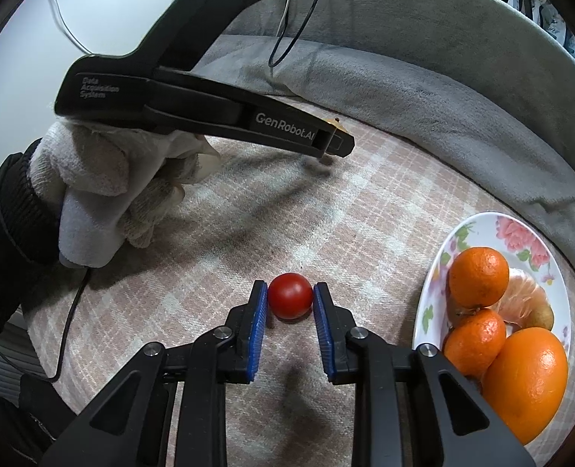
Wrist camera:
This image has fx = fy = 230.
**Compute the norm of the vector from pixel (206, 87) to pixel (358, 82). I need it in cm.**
19.2 cm

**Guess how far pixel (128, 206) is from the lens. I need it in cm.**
11.0 cm

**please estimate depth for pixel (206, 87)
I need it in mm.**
60 mm

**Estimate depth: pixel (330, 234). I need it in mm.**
158 mm

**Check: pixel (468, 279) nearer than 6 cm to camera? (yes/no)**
No

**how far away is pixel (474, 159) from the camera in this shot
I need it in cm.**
16.4 cm

